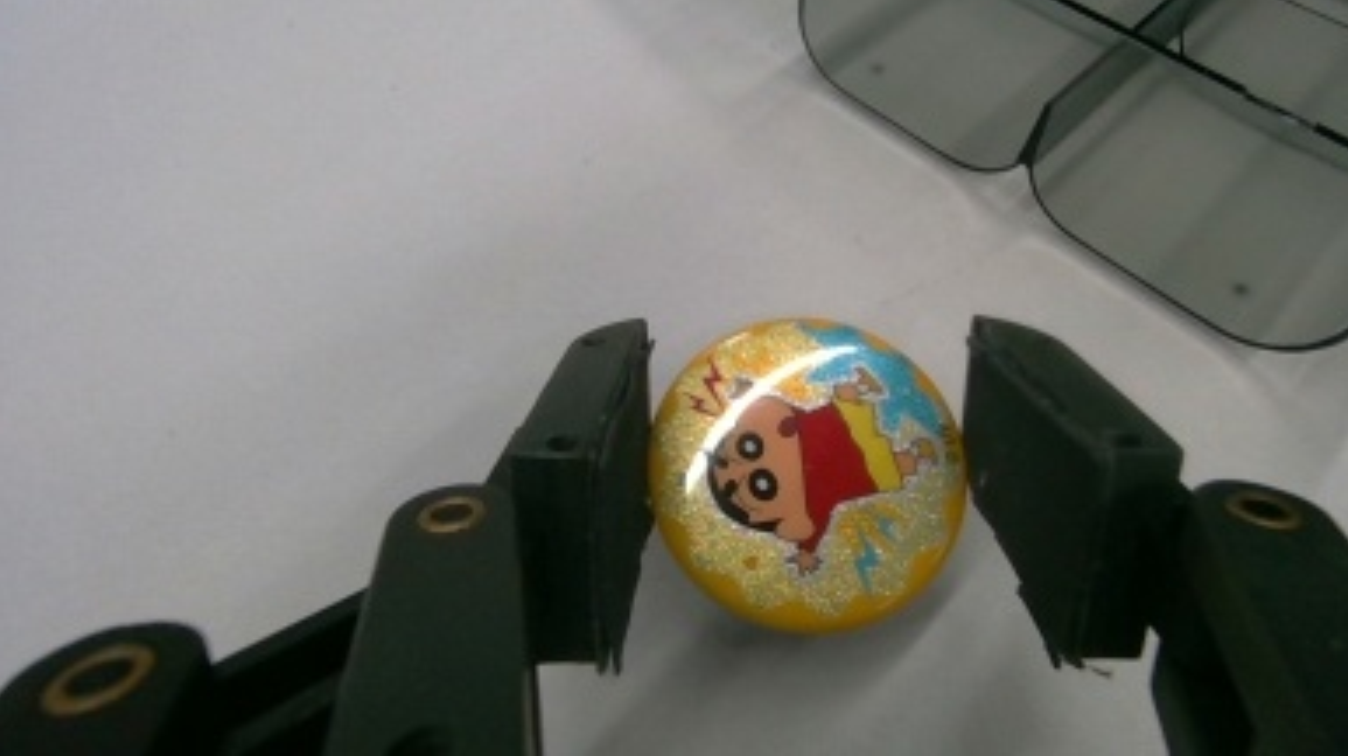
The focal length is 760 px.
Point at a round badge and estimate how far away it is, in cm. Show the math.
Pixel: (807, 449)
Edges: (652, 476), (964, 476)
Span in the image = 964 − 652 = 312 px
True span ≈ 3.7 cm
Distance = focal length × true span ÷ span in the image = 760 × 3.7 ÷ 312 = 9.0 cm
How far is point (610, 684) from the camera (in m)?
0.109
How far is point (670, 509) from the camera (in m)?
0.088
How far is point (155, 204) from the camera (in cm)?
15.7
